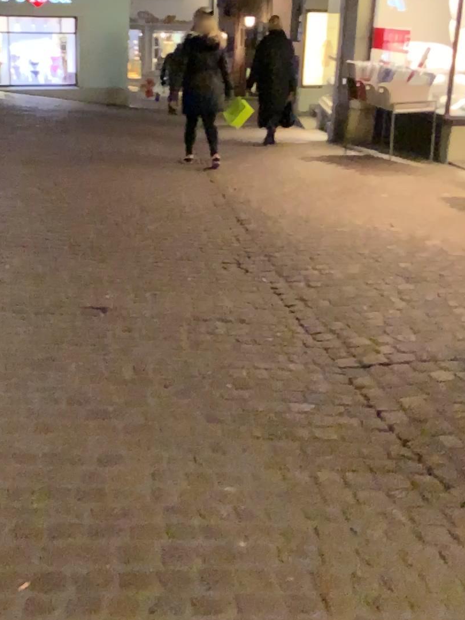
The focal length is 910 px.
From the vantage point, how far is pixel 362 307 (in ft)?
14.9

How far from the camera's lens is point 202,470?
110 inches

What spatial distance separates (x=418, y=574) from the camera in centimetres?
236

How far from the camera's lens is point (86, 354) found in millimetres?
3624

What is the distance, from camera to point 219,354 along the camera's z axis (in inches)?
149

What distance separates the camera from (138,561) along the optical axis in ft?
7.51

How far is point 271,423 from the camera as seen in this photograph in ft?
10.5

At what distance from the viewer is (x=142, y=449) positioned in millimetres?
2890

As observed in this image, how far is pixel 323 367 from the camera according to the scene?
374cm
